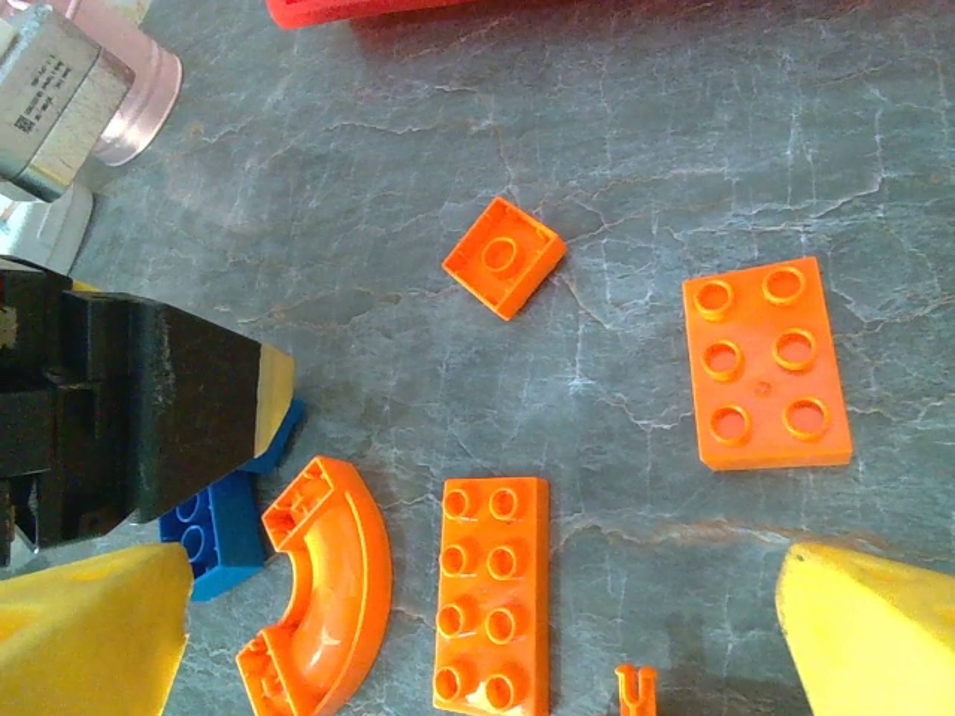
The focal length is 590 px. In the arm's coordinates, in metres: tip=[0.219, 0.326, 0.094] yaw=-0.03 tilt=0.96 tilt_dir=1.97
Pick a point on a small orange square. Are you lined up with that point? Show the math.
Small orange square: at (509, 252)
Going straight down, the gripper lands at: (635, 578)
Gap right in the image: about -0.029 m
Gap up in the image: about 0.105 m
Image right, in the arm's axes = (cos(yaw), sin(yaw)) = (cos(-0.03), sin(-0.03)) = (1.000, -0.030)
Image up, in the arm's axes = (-sin(yaw), cos(yaw)) = (0.030, 1.000)
Move = gap right * image right + gap up * image up = -0.029 * (1.000, -0.030) + 0.105 * (0.030, 1.000) = (-0.026, 0.106) m
New position = tip + move = (0.219, 0.326) + (-0.026, 0.106) = (0.193, 0.432) m
Length of the move = sqrt((-0.026)^2 + 0.106^2) = 0.109 m
Lined up (within 0.02 m)? 0.109 >= 0.02, so no
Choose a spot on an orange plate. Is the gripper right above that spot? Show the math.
Orange plate: at (767, 388)
Going straight down, the gripper lands at: (635, 578)
Gap right in the image: about 0.042 m
Gap up in the image: about 0.041 m
Image right, in the arm's axes = (cos(yaw), sin(yaw)) = (cos(-0.03), sin(-0.03)) = (1.000, -0.030)
Image up, in the arm's axes = (-sin(yaw), cos(yaw)) = (0.030, 1.000)
Move = gap right * image right + gap up * image up = 0.042 * (1.000, -0.030) + 0.041 * (0.030, 1.000) = (0.043, 0.040) m
New position = tip + move = (0.219, 0.326) + (0.043, 0.040) = (0.262, 0.366) m
Length of the move = sqrt(0.043^2 + 0.040^2) = 0.059 m
Lined up (within 0.02 m)? 0.059 >= 0.02, so no
